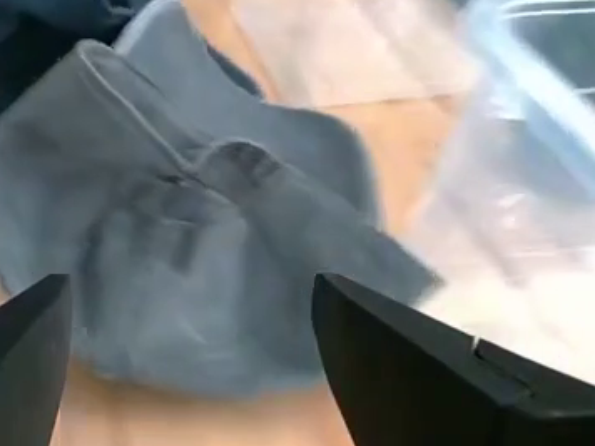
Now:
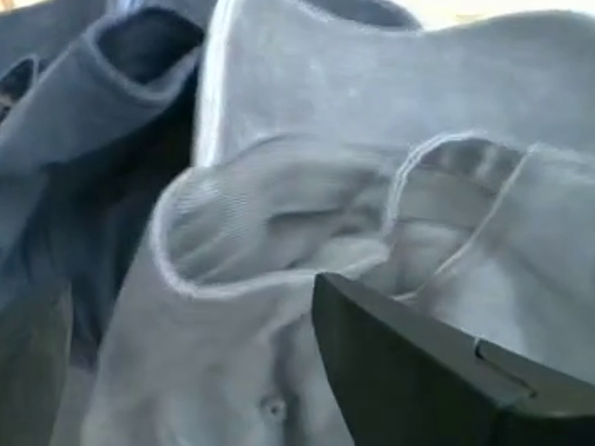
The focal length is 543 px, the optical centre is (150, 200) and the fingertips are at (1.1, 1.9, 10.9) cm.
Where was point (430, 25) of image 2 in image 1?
[268, 100]
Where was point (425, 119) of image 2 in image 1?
[239, 137]
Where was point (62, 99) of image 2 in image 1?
out of view
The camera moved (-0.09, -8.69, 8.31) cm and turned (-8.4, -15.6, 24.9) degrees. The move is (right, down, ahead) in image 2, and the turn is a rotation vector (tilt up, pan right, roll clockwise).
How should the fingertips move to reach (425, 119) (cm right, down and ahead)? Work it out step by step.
In image 1: (239, 137)
Lens distortion: small
Without the rotation = (239, 137) rotated by (8.4, 15.6, -24.9) degrees = (344, -22)
Disparity in y = -22 - 119 = -141 px
Pixels from centre = -22 - 200 = -222 px
Depth = (focal length * move down - pixels from centre * move ahead) / disparity = (543 * (-8.69) - (-222) * 8.31) / (-141) = (-4718.67 - (-1844.82)) / (-141) = -2873.85 / (-141) = 20.4 cm
Right of the camera = (x - centre x) * depth / focal length = (425 - 150) * 20.4 / 543 = 10.3 cm
Down from the camera = (y - centre y) * depth / focal length = (119 - 200) * 20.4 / 543 = -3.0 cm
From the fingertips = (right, down, depth) - fingertips = (10.3, -3.0, 20.4) - (1.1, 1.9, 10.9) = (9.2, -4.9, 9.5) cm
Would closing now pinch that exact spot? no
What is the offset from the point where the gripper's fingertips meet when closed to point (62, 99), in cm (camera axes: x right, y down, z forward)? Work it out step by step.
In image 1: out of view, so can't triangulate
Depth ~ 13.9 cm
Right of the camera = (x - centre x) * depth / focal length = (62 - 150) * 13.9 / 543 = -2.3 cm
Down from the camera = (y - centre y) * depth / focal length = (99 - 200) * 13.9 / 543 = -2.6 cm
From the fingertips = (right, down, depth) - fingertips = (-2.3, -2.6, 13.9) - (1.1, 1.9, 10.9) = (-3.4, -4.5, 3.0) cm
Would closing now pinch that exact spot? no
